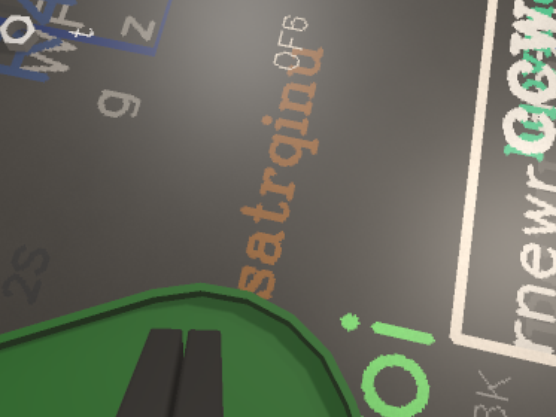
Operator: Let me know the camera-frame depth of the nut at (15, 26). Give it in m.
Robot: ~0.215 m.
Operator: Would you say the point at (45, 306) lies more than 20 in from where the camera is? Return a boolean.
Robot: False
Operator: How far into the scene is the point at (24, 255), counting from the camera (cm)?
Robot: ~19.7 cm.
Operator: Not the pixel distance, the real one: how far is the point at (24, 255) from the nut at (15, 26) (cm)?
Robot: ~7.2 cm.
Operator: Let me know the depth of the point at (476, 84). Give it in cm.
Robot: ~21.9 cm.
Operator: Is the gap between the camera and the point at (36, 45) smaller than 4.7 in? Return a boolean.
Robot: False
